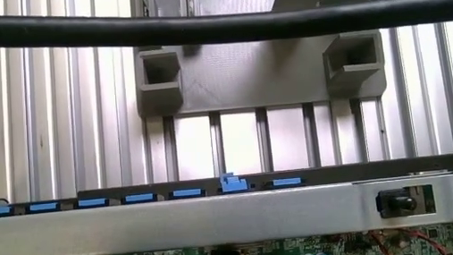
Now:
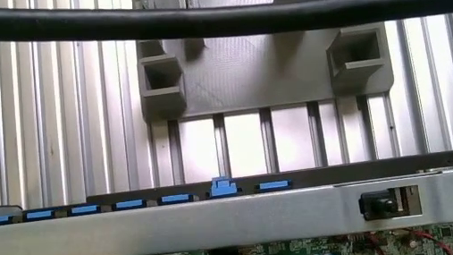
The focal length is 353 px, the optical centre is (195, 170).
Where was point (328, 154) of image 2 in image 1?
[321, 155]
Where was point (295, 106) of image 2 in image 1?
[290, 107]
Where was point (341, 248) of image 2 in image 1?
[333, 247]
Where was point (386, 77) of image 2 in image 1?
[380, 81]
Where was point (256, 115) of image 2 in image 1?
[252, 114]
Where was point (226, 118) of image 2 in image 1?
[222, 116]
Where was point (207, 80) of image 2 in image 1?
[205, 77]
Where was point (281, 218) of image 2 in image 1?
[301, 214]
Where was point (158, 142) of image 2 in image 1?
[153, 138]
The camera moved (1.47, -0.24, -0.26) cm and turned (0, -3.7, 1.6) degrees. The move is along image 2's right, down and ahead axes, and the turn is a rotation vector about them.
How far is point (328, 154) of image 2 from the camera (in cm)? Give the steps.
Same point in image 1: (321, 155)
Lens distortion: small
Corrected for the turn = (321, 155) rotated by (0, 3.7, -1.6) degrees = (347, 151)
Disparity in x = 347 - 328 = 19 px
Pixels from centre = 347 - 195 = 152 px
Depth = (focal length · move right - pixels from centre · move ahead) / disparity = (353 · 1.47 - 152 · (-0.26)) / 19 = (518.91 - (-39.52)) / 19 = 558.43 / 19 = 29.4 cm
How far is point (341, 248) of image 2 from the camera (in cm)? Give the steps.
Same point in image 1: (333, 247)
Lens distortion: small
Corrected for the turn = (333, 247) rotated by (0, 3.7, -1.6) degrees = (362, 245)
Disparity in x = 362 - 341 = 21 px
Pixels from centre = 362 - 195 = 167 px
Depth = (focal length · move right - pixels from centre · move ahead) / disparity = (353 · 1.47 - 167 · (-0.26)) / 21 = (518.91 - (-43.42)) / 21 = 562.33 / 21 = 26.8 cm
